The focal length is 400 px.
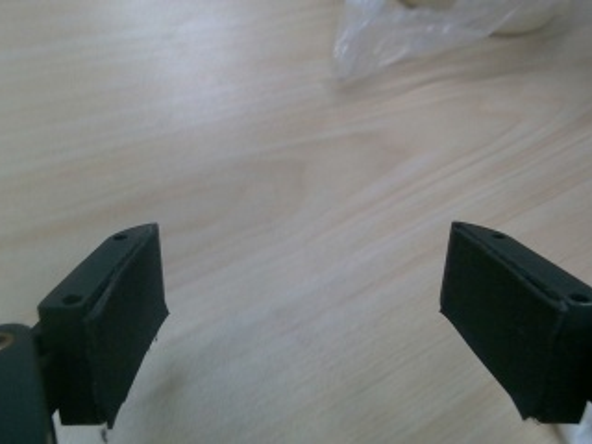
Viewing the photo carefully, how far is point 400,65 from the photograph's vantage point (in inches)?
9.45

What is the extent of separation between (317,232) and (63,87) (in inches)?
5.48

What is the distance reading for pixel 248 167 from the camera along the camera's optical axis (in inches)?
6.87

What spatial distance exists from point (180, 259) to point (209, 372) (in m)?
0.042

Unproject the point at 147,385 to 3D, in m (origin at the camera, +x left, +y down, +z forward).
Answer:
(0.045, 0.050, 0.118)

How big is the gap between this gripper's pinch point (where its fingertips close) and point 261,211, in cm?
5.2

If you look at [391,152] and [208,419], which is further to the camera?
[391,152]

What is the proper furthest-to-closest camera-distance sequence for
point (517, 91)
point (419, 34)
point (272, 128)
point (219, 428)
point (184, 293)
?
1. point (517, 91)
2. point (419, 34)
3. point (272, 128)
4. point (184, 293)
5. point (219, 428)

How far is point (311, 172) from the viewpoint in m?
0.180

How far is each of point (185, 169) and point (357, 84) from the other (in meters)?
0.111

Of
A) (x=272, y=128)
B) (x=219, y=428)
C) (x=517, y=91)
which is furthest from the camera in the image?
(x=517, y=91)

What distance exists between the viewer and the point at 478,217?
0.182 m

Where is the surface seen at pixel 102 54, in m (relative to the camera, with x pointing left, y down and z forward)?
(0.101, -0.087, 0.201)

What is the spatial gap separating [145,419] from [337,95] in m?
0.173

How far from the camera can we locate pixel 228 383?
4.85 inches

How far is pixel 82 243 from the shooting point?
14.0 cm

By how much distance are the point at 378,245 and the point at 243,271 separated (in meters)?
0.056

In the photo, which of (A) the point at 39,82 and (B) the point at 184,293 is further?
(A) the point at 39,82

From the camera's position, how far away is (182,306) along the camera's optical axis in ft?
0.440

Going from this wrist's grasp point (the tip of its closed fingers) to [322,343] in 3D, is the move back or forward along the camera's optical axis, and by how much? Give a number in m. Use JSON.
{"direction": "forward", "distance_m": 0.023}

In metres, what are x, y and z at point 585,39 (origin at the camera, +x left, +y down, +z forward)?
(-0.202, -0.128, 0.297)

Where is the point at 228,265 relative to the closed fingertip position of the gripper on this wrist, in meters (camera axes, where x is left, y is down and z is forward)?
(0.026, 0.008, 0.032)

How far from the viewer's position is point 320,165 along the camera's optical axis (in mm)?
183

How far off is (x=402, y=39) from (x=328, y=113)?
0.200ft

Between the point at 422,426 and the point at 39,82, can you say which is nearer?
the point at 422,426

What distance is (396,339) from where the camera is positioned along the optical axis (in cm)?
14.2

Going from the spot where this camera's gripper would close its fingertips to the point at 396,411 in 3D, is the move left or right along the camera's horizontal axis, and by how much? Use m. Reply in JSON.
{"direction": "right", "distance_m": 0.031}
